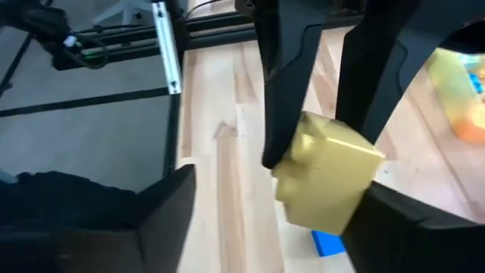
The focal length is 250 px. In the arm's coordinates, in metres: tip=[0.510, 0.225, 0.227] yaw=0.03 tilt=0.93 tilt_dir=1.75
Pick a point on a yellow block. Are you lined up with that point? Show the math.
Yellow block: at (323, 174)
Where the gripper would land if lowered vertically: (265, 176)
Error right in the image: about 0.021 m
Error up in the image: about -0.014 m
Image right, in the arm's axes = (cos(yaw), sin(yaw)) = (cos(0.03), sin(0.03)) = (1.000, 0.030)
Image up, in the arm's axes = (-sin(yaw), cos(yaw)) = (-0.030, 1.000)
Move = error right * image right + error up * image up = 0.021 * (1.000, 0.030) + (-0.014) * (-0.030, 1.000) = (0.021, -0.013) m
New position = tip + move = (0.510, 0.225) + (0.021, -0.013) = (0.531, 0.212) m
Distance to move = sqrt(0.021^2 + (-0.013)^2) = 0.025 m
Lined up (within 0.02 m)? 0.025 >= 0.02, so no
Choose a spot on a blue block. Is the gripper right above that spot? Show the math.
Blue block: at (329, 245)
Where the gripper would land if lowered vertically: (265, 176)
Error right in the image: about 0.049 m
Error up in the image: about -0.002 m
Image right, in the arm's axes = (cos(yaw), sin(yaw)) = (cos(0.03), sin(0.03)) = (1.000, 0.030)
Image up, in the arm's axes = (-sin(yaw), cos(yaw)) = (-0.030, 1.000)
Move = error right * image right + error up * image up = 0.049 * (1.000, 0.030) + (-0.002) * (-0.030, 1.000) = (0.049, -0.001) m
New position = tip + move = (0.510, 0.225) + (0.049, -0.001) = (0.559, 0.224) m
Distance to move = sqrt(0.049^2 + (-0.001)^2) = 0.049 m
Lined up (within 0.02 m)? 0.049 >= 0.02, so no
